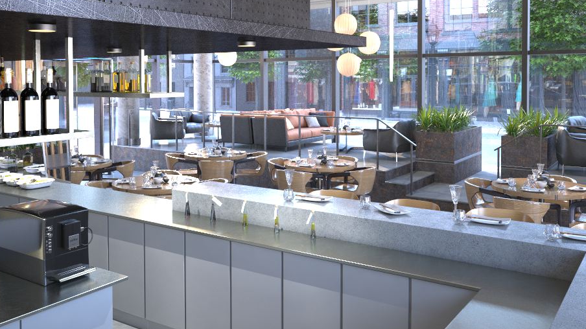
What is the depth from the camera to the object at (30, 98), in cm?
322.4
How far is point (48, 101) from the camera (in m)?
3.280
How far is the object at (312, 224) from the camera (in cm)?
405.0
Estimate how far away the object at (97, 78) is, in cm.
548.3
